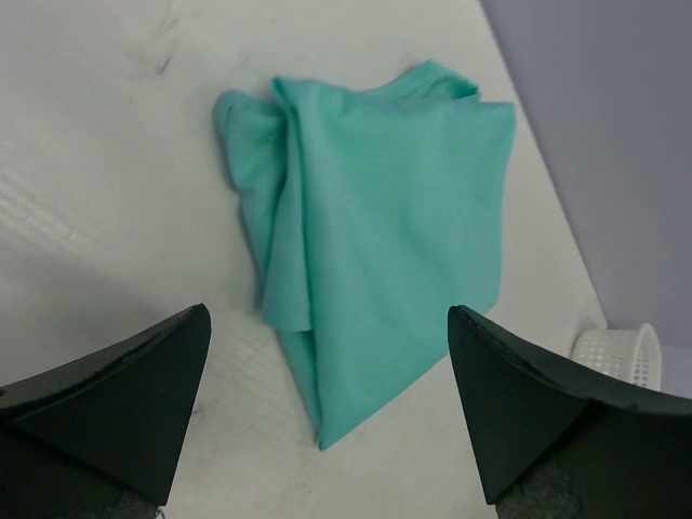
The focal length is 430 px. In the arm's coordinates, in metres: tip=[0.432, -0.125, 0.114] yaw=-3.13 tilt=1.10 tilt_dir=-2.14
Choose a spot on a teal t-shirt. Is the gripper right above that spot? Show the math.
Teal t-shirt: pixel (377, 239)
Where the gripper would land: (198, 291)
Gap right in the image ≈ 0.112 m
Gap up in the image ≈ 0.028 m
Image right, in the arm's axes = (cos(yaw), sin(yaw)) = (cos(-3.13), sin(-3.13)) = (-1.000, -0.012)
Image up, in the arm's axes = (-sin(yaw), cos(yaw)) = (0.012, -1.000)
Move = gap right × image right + gap up × image up = 0.112 × (-1.000, -0.012) + 0.028 × (0.012, -1.000) = (-0.112, -0.029) m
New position = tip + move = (0.432, -0.125) + (-0.112, -0.029) = (0.320, -0.154) m
Distance to move = √((-0.112)² + (-0.029)²) = 0.116 m
Lined up (within 0.02 m)? 0.116 ≥ 0.02, so no
